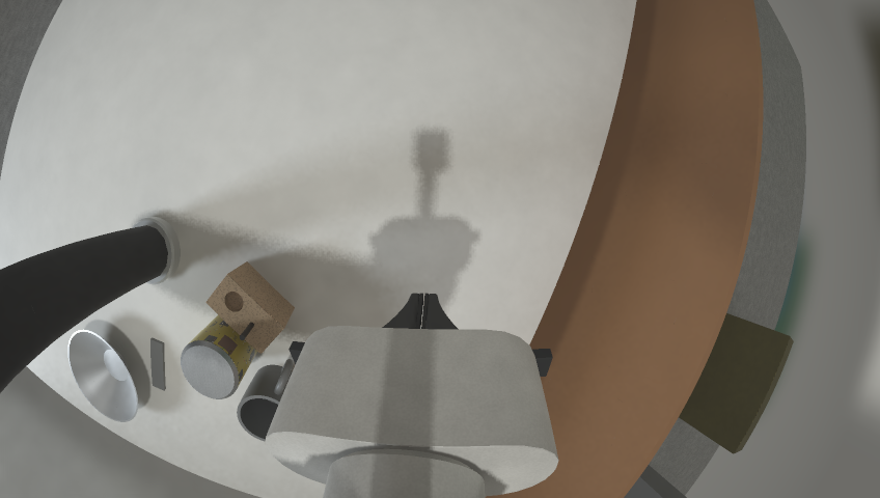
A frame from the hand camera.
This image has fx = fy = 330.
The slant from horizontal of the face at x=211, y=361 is 0°.
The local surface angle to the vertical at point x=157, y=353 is 88°.
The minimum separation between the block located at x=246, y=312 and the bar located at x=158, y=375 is 15.4 centimetres.
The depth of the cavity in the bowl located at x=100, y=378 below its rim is 4.8 centimetres.
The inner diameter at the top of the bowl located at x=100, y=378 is 15.6 centimetres.
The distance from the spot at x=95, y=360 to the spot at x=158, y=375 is 14.1 centimetres.
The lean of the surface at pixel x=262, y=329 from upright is 90°.
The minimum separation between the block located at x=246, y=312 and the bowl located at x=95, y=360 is 20.9 centimetres.
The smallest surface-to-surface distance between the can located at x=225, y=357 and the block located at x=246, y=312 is 0.7 centimetres.
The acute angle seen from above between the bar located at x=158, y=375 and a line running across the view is 72°.
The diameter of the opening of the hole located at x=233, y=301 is 2.4 centimetres.
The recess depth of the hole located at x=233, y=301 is 1.0 centimetres.
